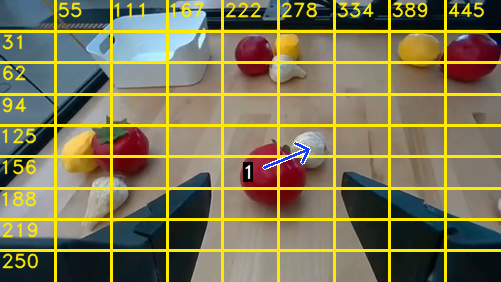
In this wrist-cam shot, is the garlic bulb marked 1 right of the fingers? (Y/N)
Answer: Y
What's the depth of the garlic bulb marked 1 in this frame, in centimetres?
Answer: I'd estimate 29.4cm.
